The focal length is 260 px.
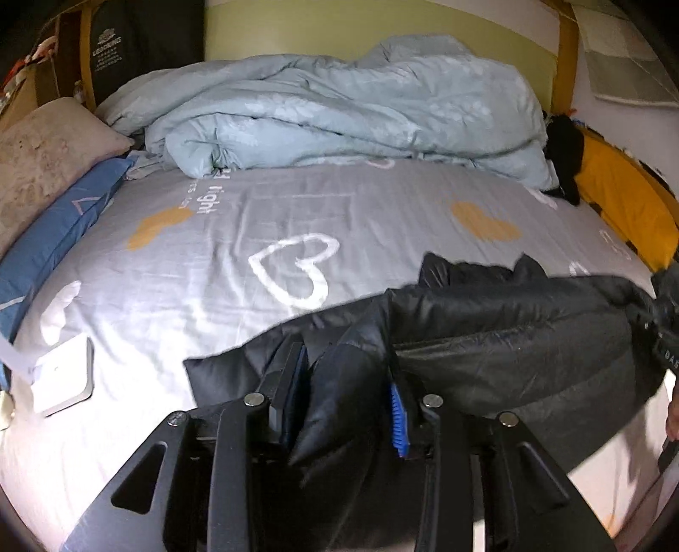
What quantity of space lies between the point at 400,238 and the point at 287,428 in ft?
1.088

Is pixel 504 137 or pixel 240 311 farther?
pixel 504 137

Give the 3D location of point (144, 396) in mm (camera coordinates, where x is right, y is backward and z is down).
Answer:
(-188, -183, 110)

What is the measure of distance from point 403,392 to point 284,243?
305 mm

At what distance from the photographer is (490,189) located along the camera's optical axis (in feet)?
1.629

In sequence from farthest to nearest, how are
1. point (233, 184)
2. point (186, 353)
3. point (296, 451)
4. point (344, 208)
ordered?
point (233, 184), point (344, 208), point (186, 353), point (296, 451)

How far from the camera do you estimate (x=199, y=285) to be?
289 mm

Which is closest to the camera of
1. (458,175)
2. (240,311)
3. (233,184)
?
(240,311)

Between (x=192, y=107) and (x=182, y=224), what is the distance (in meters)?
0.309

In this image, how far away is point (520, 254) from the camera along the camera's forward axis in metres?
0.346

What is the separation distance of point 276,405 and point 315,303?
211mm

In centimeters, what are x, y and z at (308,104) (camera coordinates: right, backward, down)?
(-6.0, -44.1, -36.6)

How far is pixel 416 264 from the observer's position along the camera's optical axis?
12.86 inches

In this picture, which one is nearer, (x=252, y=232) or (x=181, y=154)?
(x=252, y=232)

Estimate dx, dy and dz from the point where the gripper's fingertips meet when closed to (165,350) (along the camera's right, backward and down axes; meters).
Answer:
(-0.179, -0.091, 0.034)

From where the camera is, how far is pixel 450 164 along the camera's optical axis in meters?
0.569

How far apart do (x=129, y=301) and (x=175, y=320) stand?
0.314 feet

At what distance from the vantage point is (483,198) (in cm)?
46.1

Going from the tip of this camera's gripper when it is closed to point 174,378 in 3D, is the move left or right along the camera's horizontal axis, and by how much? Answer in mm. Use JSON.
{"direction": "left", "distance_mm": 156}

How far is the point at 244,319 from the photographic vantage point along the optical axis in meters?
0.262

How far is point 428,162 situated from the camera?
557mm

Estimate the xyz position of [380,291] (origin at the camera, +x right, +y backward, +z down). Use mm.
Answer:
(49, -297, 9)

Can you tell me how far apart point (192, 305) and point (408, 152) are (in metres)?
0.544

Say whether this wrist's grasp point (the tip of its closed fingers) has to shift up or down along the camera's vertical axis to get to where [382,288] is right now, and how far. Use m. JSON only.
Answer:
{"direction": "up", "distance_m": 0.029}

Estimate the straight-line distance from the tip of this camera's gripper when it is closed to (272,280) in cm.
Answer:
19.6

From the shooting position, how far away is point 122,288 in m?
0.275

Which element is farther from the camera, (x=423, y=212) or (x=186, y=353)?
(x=423, y=212)
